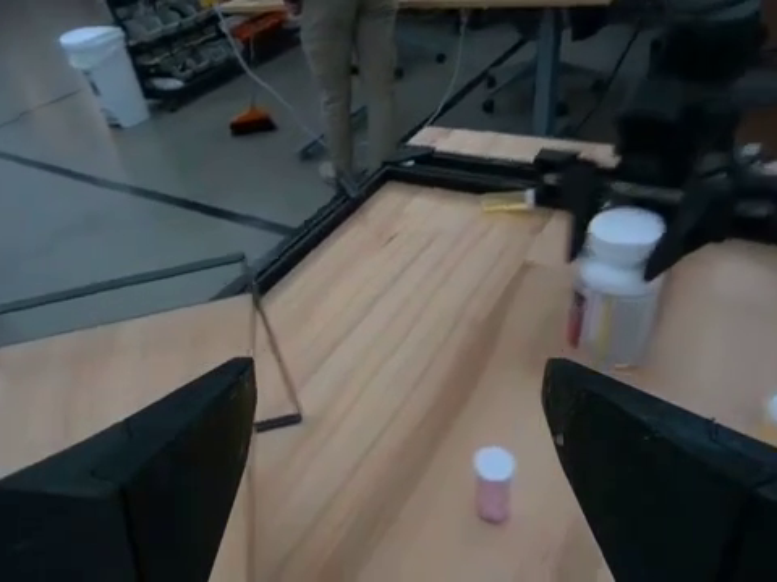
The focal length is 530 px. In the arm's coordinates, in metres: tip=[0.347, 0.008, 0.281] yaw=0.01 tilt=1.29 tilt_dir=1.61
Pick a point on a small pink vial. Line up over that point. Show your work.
Small pink vial: pixel (494, 461)
Going straight down, the gripper lands: below the picture
Error right in the picture ≈ 0.051 m
Error up in the picture ≈ 0.135 m
Picture right, in the arm's axes = (cos(yaw), sin(yaw)) = (cos(0.01), sin(0.01)) = (1.000, 0.010)
Picture up, in the arm's axes = (-sin(yaw), cos(yaw)) = (-0.010, 1.000)
Move = error right × picture right + error up × picture up = 0.051 × (1.000, 0.010) + 0.135 × (-0.010, 1.000) = (0.050, 0.136) m
New position = tip + move = (0.347, 0.008) + (0.050, 0.136) = (0.397, 0.144) m
Distance to move = √(0.050² + 0.136²) = 0.145 m
Lined up before moving (within 0.02 m)? 0.145 ≥ 0.02, so no
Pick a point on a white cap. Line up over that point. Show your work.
White cap: pixel (627, 228)
Going straight down, the gripper lands: below the picture
Error right in the picture ≈ 0.177 m
Error up in the picture ≈ 0.272 m
Picture right, in the arm's axes = (cos(yaw), sin(yaw)) = (cos(0.01), sin(0.01)) = (1.000, 0.010)
Picture up, in the arm's axes = (-sin(yaw), cos(yaw)) = (-0.010, 1.000)
Move = error right × picture right + error up × picture up = 0.177 × (1.000, 0.010) + 0.272 × (-0.010, 1.000) = (0.174, 0.274) m
New position = tip + move = (0.347, 0.008) + (0.174, 0.274) = (0.521, 0.282) m
Distance to move = √(0.174² + 0.274²) = 0.325 m
Lined up before moving (within 0.02 m)? 0.325 ≥ 0.02, so no
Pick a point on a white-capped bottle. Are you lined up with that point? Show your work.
White-capped bottle: pixel (612, 314)
Going straight down, the gripper lands: below the picture
Error right in the picture ≈ 0.166 m
Error up in the picture ≈ 0.248 m
Picture right, in the arm's axes = (cos(yaw), sin(yaw)) = (cos(0.01), sin(0.01)) = (1.000, 0.010)
Picture up, in the arm's axes = (-sin(yaw), cos(yaw)) = (-0.010, 1.000)
Move = error right × picture right + error up × picture up = 0.166 × (1.000, 0.010) + 0.248 × (-0.010, 1.000) = (0.164, 0.250) m
New position = tip + move = (0.347, 0.008) + (0.164, 0.250) = (0.511, 0.258) m
Distance to move = √(0.164² + 0.250²) = 0.299 m
Lined up (within 0.02 m)? 0.299 ≥ 0.02, so no
